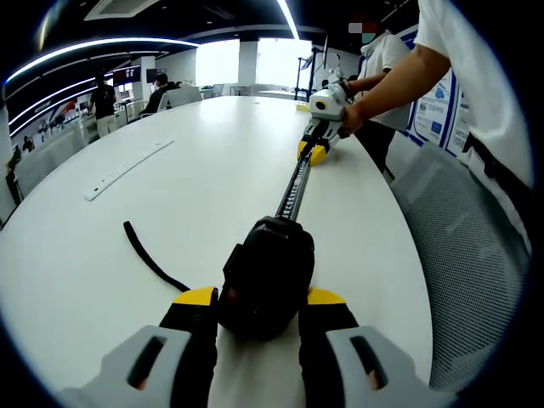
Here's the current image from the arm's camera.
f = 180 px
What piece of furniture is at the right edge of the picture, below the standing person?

A mesh chair

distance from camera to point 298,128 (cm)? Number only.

62.8

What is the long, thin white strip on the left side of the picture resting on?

The long white strip is resting on the table.

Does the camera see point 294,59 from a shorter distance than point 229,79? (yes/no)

Yes.

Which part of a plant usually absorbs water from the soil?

The roots usually absorb water from the soil.

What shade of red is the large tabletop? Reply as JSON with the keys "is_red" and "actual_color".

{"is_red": false, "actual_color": "white"}

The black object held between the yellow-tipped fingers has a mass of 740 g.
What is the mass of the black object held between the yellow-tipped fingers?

740 g

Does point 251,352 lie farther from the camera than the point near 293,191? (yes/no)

No.

